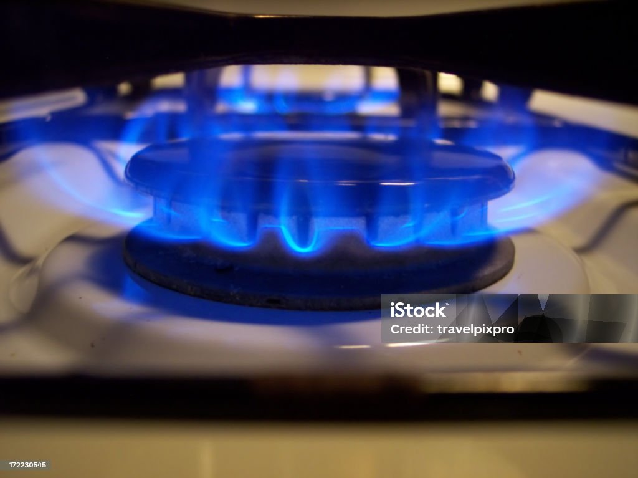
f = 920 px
max dimension of the burner base plate: 73 mm.
range to the burner base plate: 173 mm.
